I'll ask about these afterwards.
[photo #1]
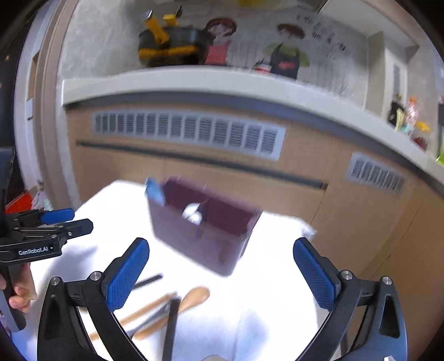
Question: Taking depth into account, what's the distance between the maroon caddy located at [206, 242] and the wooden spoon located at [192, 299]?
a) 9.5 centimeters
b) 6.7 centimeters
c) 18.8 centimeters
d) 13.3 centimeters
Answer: a)

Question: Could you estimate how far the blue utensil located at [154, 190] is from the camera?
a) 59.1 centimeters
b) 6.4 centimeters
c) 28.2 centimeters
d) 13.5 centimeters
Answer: c)

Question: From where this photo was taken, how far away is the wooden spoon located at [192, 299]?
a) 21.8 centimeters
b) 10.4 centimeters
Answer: a)

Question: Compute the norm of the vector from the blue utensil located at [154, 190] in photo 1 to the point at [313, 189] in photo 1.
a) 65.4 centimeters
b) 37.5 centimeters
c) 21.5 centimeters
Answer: b)

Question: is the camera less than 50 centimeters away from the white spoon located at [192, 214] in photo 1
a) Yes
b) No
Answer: a)

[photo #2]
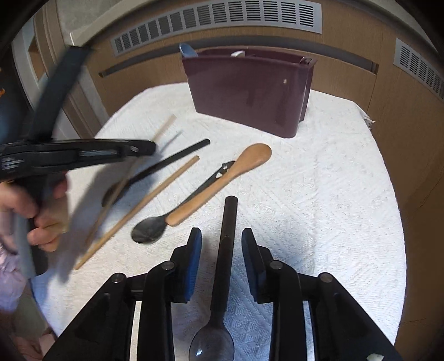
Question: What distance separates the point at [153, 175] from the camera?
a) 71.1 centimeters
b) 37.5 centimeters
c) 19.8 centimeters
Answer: c)

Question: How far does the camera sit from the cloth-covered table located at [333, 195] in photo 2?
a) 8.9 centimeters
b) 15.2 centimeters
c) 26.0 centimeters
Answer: b)

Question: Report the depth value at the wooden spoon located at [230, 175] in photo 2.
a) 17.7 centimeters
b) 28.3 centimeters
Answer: a)

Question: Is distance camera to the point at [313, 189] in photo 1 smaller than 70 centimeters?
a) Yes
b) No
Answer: a)

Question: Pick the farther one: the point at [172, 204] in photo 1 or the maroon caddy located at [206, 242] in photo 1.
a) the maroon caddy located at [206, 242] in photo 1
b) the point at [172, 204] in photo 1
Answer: b)

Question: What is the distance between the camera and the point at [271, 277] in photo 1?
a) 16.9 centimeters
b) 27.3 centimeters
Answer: b)

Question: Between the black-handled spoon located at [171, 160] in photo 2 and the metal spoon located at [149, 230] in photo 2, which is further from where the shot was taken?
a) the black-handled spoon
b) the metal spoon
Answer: a)

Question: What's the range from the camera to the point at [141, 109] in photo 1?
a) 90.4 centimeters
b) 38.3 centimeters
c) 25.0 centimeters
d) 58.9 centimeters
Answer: b)

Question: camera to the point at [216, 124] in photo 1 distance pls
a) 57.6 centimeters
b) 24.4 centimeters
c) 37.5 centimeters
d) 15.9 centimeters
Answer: c)

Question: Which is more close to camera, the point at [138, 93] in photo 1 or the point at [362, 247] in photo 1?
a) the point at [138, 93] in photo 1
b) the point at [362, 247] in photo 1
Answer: a)

